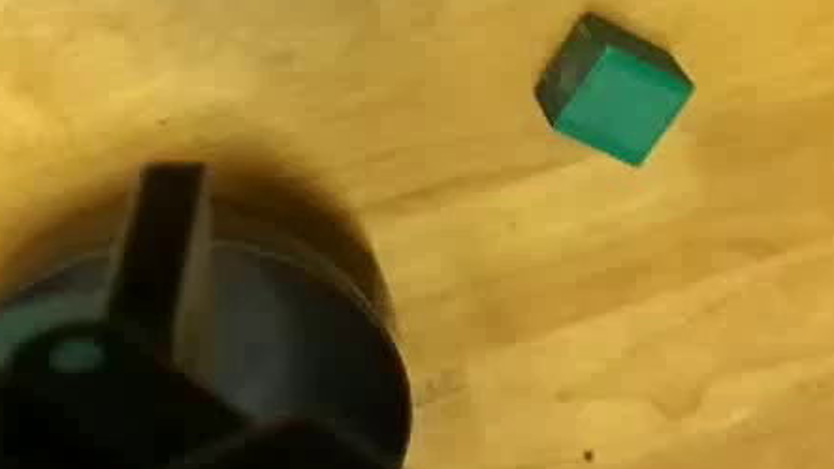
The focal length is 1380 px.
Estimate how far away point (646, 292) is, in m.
0.58
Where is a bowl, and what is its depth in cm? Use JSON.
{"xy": [305, 347], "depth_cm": 50.4}
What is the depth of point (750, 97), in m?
0.55
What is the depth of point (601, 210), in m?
0.56
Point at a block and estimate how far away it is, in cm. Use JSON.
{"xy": [618, 102], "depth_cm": 50.7}
